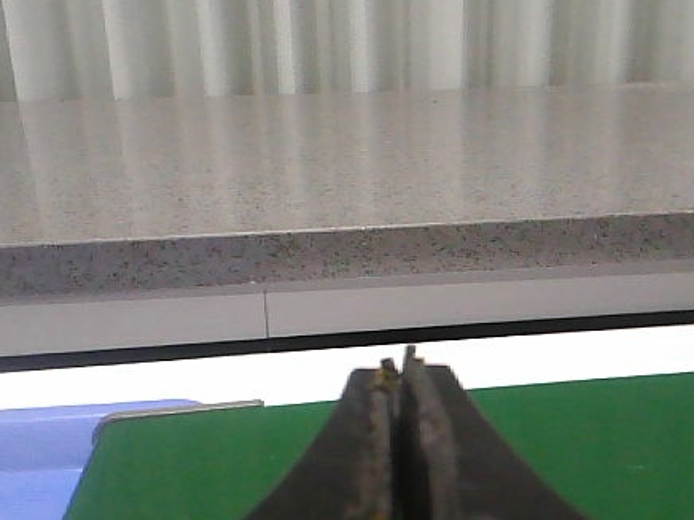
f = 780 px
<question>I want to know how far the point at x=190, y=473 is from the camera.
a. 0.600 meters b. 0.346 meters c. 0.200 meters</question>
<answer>b</answer>
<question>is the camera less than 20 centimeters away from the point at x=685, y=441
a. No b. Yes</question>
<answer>a</answer>
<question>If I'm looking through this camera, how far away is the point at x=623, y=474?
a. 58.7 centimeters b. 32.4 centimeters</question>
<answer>b</answer>
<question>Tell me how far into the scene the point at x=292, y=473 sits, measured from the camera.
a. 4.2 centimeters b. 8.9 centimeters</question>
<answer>b</answer>
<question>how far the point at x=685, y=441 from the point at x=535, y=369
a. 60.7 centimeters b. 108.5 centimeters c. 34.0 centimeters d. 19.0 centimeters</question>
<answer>d</answer>
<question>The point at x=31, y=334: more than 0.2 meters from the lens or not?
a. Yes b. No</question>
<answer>a</answer>
